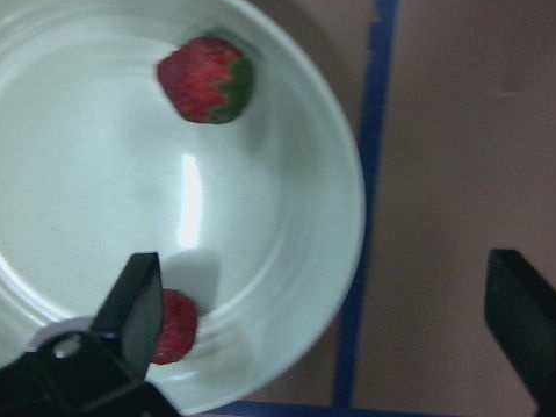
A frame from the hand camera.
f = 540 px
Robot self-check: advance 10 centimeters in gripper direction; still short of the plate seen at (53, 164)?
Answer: no
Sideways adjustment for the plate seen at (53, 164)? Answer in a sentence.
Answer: I need to move sideways to line up with the plate seen at (53, 164), and the move is 109 millimeters left.
